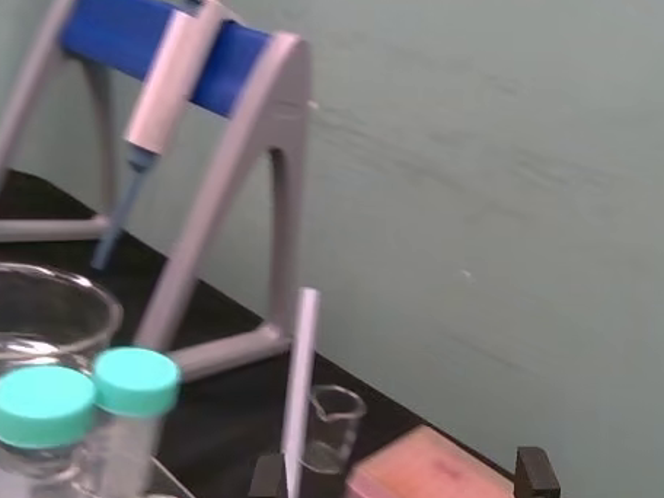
Q1. The spot at pixel [262, 140] and the rod seen at [297, 411]: distance? Answer in cm. Just the number.
A1. 24.0

Q2. the rod seen at [297, 411] further than 9 centimetres from cam
A2. Yes

Q3. Quick one: the spot at pixel [15, 34] nearer the lens than the spot at pixel [192, 491]?
A3. No

Q4. what is distance between the spot at pixel [15, 34] and the spot at pixel [296, 50]
Answer in cm. Just the number.
A4. 127.5

Q5. Give me the direct distance from the spot at pixel [99, 105] to the spot at pixel [182, 338]. Answer in cm. Just the number.
A5. 27.3

Q6. How far does the camera sit from the spot at pixel [296, 50]? Answer in cm. Just the number.
A6. 40.8

